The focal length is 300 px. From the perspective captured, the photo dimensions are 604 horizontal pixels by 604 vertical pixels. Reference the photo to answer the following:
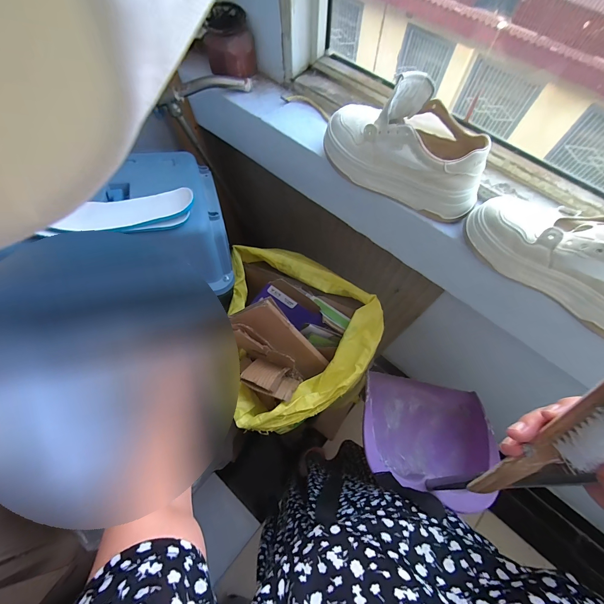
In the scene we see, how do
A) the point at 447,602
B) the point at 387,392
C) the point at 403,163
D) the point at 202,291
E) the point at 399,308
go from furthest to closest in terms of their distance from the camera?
the point at 399,308 → the point at 387,392 → the point at 202,291 → the point at 403,163 → the point at 447,602

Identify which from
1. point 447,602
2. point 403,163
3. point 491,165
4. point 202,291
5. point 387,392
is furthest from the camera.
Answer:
point 387,392

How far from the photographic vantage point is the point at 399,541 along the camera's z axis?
277mm

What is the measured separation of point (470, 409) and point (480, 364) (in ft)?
0.350

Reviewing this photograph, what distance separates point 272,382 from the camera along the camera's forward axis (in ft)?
1.841

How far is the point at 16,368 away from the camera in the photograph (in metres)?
0.445

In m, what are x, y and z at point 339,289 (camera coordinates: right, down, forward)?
(0.078, -0.026, 0.622)

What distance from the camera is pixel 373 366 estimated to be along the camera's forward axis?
4.375 ft

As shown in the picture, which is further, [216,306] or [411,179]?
[216,306]

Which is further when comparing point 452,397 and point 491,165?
point 452,397

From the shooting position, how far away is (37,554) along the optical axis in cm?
53.3

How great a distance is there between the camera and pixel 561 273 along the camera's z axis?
366 millimetres

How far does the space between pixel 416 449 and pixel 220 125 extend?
83.9cm

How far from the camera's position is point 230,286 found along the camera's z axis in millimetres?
614

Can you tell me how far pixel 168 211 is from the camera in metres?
0.463

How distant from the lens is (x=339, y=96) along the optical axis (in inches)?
21.20

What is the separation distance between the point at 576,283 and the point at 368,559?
0.383 meters

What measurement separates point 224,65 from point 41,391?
63.0 centimetres

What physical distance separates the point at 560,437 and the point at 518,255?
0.827ft

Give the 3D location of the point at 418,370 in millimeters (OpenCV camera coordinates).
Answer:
(402, 237, 1036)

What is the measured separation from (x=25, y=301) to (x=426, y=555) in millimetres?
601

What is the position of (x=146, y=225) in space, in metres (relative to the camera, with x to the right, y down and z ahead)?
(-0.238, -0.117, 0.459)

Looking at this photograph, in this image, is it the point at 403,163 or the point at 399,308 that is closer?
the point at 403,163
